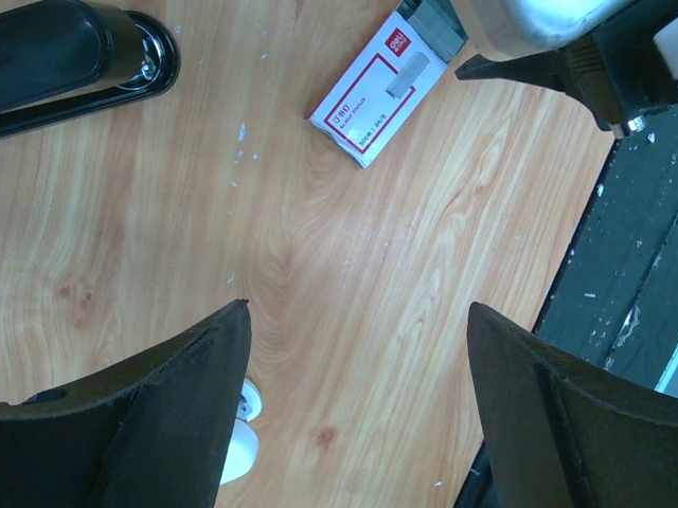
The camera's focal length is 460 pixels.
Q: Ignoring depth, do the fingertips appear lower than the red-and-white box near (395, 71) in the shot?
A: Yes.
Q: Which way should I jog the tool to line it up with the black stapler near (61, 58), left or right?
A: Hmm, left.
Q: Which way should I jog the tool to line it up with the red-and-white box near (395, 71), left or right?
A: Hmm, right.
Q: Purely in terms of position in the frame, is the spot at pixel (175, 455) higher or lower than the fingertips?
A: The spot at pixel (175, 455) is lower in the frame.
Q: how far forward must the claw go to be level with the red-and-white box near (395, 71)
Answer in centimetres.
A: 13.6 centimetres along the approach axis.
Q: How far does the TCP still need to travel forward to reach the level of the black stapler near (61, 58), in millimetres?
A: The black stapler near (61, 58): 65 millimetres.
